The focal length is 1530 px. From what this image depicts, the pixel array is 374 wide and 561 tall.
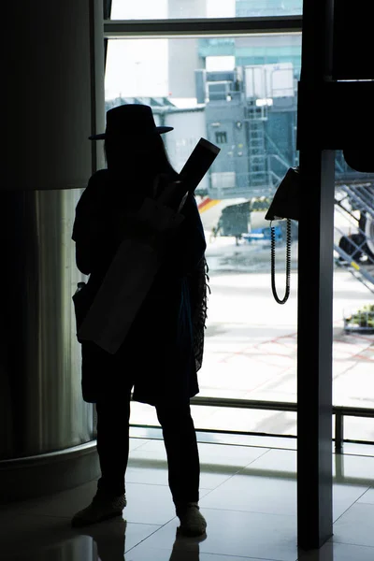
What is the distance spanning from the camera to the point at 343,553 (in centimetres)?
559

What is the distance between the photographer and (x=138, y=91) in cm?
878

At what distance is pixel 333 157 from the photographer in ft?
18.6

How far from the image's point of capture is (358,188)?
834cm

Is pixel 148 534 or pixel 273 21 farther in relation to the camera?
pixel 273 21

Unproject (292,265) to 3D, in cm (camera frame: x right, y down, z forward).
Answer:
(60, -9, 869)

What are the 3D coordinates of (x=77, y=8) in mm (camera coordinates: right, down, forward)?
(-488, -1207, 6803)

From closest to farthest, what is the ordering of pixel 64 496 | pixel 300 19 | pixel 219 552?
pixel 219 552 < pixel 64 496 < pixel 300 19

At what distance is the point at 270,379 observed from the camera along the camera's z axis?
869 cm

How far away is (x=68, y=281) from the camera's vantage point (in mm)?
6879

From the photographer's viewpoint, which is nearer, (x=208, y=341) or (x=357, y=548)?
(x=357, y=548)

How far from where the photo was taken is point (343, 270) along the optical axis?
336 inches

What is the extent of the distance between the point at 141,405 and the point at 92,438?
2123 mm

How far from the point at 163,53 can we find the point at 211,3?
46 centimetres

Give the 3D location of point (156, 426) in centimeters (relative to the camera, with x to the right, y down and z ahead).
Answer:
(-17, 83, 865)

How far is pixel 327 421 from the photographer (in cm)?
570

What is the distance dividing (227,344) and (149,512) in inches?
100

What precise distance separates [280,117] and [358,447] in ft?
6.24

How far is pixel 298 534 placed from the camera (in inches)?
224

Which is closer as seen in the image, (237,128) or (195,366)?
(195,366)

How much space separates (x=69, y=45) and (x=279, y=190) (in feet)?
4.61

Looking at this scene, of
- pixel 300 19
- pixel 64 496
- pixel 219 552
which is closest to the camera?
pixel 219 552

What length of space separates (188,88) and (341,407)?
203 cm
